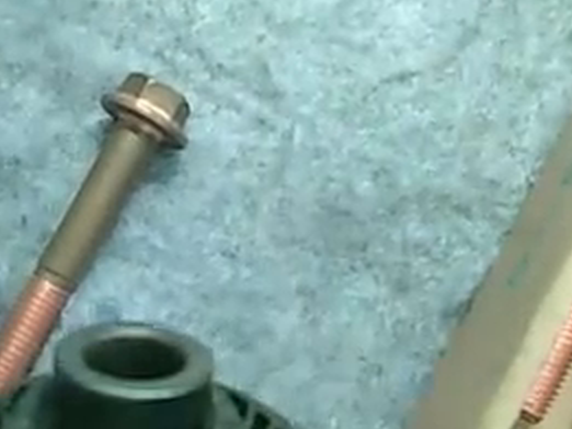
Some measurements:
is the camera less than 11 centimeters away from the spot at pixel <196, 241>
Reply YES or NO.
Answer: NO
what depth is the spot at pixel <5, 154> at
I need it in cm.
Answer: 21 centimeters
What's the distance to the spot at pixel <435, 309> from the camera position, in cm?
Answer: 22 centimeters
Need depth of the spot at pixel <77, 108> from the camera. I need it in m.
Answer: 0.21 meters
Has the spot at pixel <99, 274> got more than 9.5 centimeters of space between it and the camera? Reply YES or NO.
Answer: YES
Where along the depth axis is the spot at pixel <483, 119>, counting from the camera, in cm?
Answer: 23 centimeters
